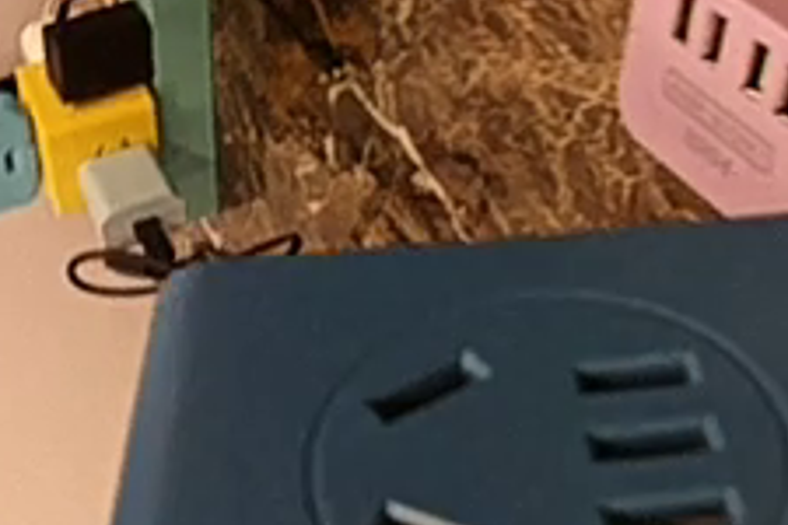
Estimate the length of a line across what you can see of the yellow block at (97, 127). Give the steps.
Real size ≈ 6.1 cm
Opposite edges: (38, 142), (157, 112)
Apparent size = √((157 − 38)² + (142 − 112)²) = 123 px
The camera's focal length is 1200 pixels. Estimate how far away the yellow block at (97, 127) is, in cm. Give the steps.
Distance from the camera = focal length × real size / apparent size = 1200 × 6.1 / 123 = 59.5 cm
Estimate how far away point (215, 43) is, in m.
0.580
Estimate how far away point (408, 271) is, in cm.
8.9
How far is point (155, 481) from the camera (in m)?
0.074
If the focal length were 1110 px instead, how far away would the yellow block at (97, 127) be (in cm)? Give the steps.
Distance from the camera = focal length × real size / apparent size = 1110 × 6.1 / 123 = 55.0 cm
